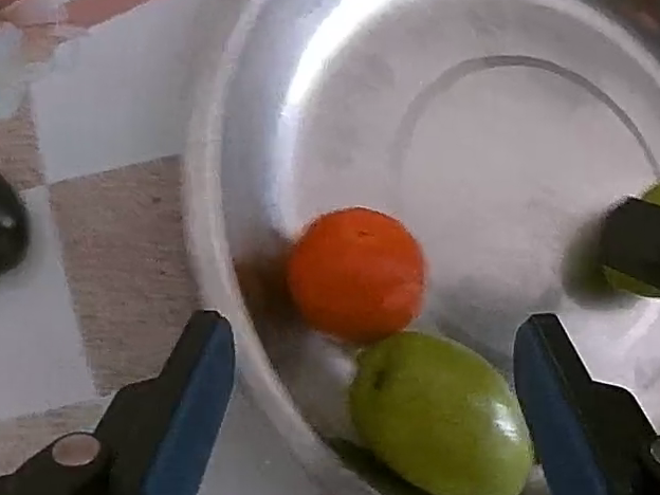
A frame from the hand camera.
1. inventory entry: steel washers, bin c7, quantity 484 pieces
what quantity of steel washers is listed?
484 pieces
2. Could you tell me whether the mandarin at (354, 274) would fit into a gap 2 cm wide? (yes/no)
no
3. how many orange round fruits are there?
there is one orange round fruit.
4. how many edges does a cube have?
a cube has twelve edges.
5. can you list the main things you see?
metal bowl, orange fruit, green fruit, gripper fingers, checkered surface
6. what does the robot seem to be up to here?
it seems to be picking up or placing fruit in a metal bowl.
